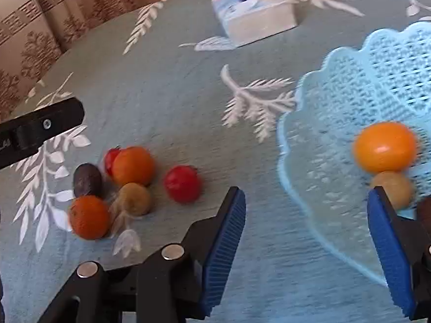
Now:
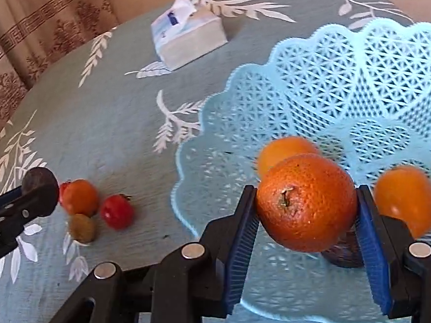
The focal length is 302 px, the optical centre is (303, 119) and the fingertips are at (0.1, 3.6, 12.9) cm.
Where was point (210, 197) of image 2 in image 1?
[310, 174]
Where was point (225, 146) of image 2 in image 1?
[319, 125]
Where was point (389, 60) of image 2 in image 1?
out of view
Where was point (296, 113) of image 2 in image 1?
[384, 102]
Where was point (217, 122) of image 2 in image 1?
[313, 101]
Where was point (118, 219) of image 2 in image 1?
[186, 192]
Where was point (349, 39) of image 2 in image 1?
out of view
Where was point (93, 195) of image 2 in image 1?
[150, 164]
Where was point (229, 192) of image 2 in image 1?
[324, 171]
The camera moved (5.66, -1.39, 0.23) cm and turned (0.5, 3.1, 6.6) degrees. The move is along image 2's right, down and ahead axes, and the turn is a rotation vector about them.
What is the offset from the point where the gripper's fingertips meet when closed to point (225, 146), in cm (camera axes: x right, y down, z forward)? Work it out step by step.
Same point in image 1: (319, 125)
Lens distortion: small
With the camera's turn undone = (319, 125) rotated by (-0.5, -3.1, -6.6) degrees = (303, 127)
Parallax in x = 303 - 225 = 78 px
Pixels from centre = 303 - 303 = 0 px
Depth = (focal length · move right - pixels from centre · move ahead) / parallax = (302 · 5.66 - 0 · 0.23) / 78 = (1709.32 - 0) / 78 = 1709.32 / 78 = 21.9 cm
Right of the camera = (x - centre x) · depth / focal length = (225 - 303) · 21.9 / 302 = -5.7 cm
Down from the camera = (y - centre y) · depth / focal length = (146 - 119) · 21.9 / 302 = 2.0 cm
Offset = (right, down, depth) - fingertips = (-5.7, 2.0, 21.9) - (0.1, 3.6, 12.9) = (-5.8, -1.6, 9.0) cm
If I closed now, would that point be between the fingertips? no
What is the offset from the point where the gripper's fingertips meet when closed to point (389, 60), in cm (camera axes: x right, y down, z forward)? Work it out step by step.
Same point in image 1: out of view, so can't triangulate
Depth by eye ≈ 22.9 cm
Right of the camera ≈ 6.8 cm
Down from the camera ≈ -4.7 cm
Offset = (right, down, depth) - fingertips = (6.8, -4.7, 22.9) - (0.1, 3.6, 12.9) = (6.7, -8.3, 10.0) cm
If I closed now, would that point be between the fingertips? no
